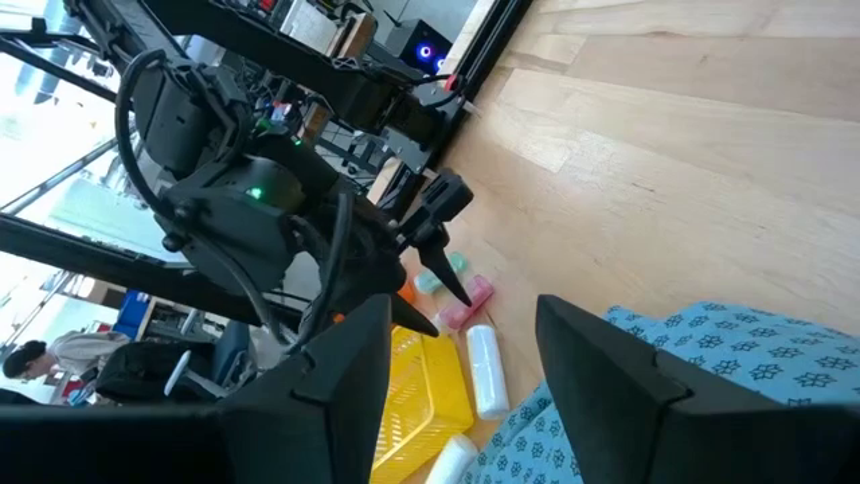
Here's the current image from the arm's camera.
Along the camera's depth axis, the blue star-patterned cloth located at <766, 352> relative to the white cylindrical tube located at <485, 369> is closer.
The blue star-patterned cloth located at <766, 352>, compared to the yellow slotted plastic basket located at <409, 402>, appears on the right side in the image.
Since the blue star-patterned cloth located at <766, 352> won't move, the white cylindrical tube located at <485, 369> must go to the right in the image to meet it.
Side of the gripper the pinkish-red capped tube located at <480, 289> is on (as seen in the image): right
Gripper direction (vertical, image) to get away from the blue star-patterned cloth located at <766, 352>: up.
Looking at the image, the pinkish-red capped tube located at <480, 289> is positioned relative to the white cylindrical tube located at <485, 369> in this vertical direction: up.
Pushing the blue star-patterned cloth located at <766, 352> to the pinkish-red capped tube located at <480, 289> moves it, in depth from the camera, farther
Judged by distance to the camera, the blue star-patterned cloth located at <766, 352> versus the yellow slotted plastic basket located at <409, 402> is closer.
